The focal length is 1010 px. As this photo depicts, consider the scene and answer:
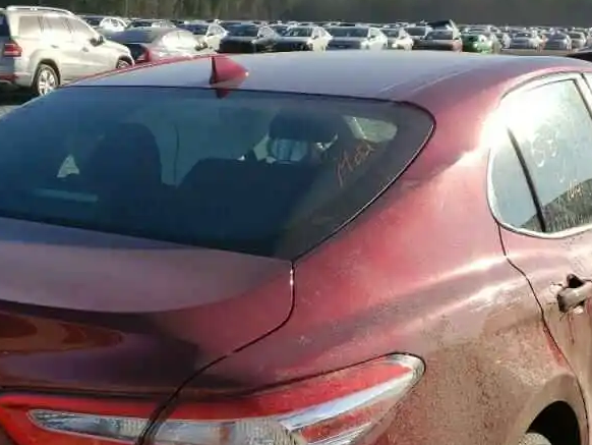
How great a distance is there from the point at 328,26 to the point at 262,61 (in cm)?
5111

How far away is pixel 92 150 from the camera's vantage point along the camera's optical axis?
2.95 m

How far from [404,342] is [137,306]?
571 millimetres

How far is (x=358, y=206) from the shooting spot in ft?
7.92

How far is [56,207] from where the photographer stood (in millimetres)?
2619

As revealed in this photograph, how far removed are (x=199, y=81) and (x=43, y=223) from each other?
95 centimetres

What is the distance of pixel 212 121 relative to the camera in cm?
299

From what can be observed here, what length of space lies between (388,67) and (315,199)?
3.26 ft

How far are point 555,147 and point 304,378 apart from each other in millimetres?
1661

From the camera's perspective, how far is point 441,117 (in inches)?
111

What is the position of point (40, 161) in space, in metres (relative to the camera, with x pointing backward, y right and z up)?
(-2.91, -0.74, 0.18)

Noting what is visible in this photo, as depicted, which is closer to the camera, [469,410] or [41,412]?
[41,412]

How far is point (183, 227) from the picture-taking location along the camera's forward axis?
7.96 ft

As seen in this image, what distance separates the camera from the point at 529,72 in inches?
133

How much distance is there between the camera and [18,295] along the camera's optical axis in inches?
79.0

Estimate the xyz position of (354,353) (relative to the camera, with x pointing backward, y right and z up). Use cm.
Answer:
(-203, 12, -26)

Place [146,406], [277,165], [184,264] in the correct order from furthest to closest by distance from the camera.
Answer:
[277,165], [184,264], [146,406]

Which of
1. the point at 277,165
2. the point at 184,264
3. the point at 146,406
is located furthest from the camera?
the point at 277,165

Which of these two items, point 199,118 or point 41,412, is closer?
point 41,412

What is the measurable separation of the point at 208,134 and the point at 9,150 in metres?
0.61

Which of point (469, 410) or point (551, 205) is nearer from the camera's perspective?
point (469, 410)

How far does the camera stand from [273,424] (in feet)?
6.05

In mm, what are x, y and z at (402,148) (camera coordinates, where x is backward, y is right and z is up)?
(-2663, 272, 189)
